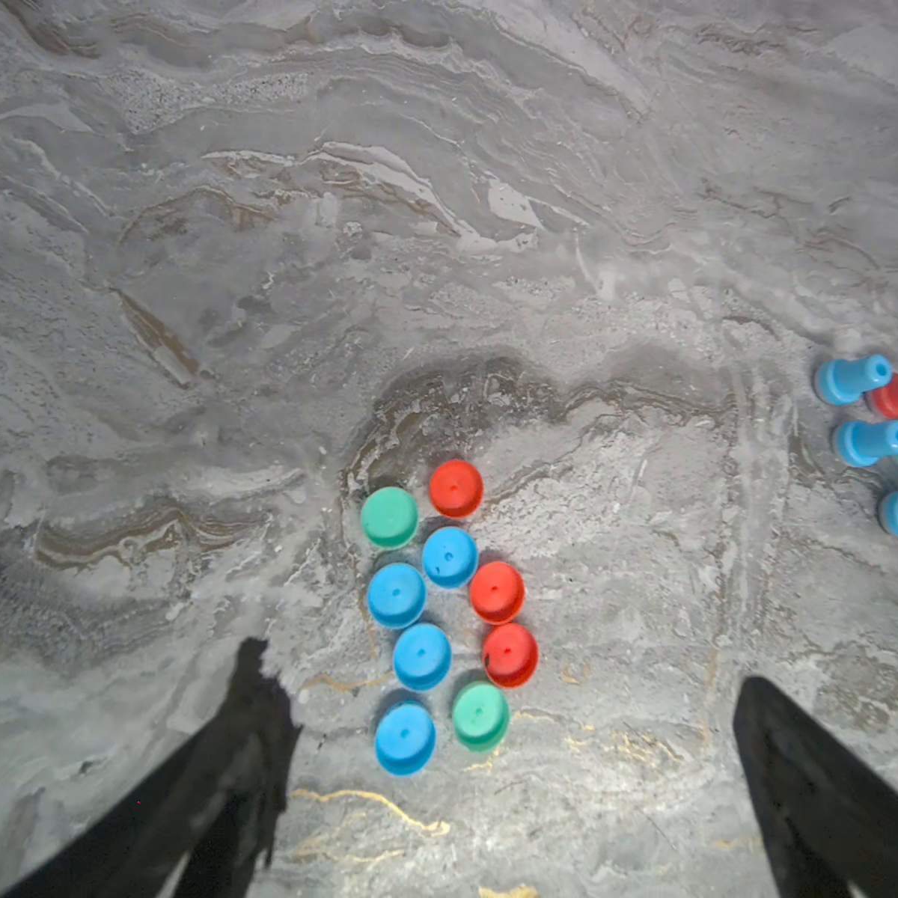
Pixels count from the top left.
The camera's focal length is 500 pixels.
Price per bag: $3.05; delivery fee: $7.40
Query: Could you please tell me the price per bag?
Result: $3.05
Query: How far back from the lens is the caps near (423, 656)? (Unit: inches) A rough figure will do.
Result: 9
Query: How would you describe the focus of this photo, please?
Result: Surface fairly clear, dark fingers blurry
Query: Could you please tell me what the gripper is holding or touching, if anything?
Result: The gripper doesn't appear to be holding anything.
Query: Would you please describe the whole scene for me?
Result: The view looks down on a grey, marbled surface with pale and golden-brown veining. Small round plastic pieces in several colours sit in a loose cluster, with a few more at the right edge. Two dark, blurry gripper fingers reach in from the bottom corners.
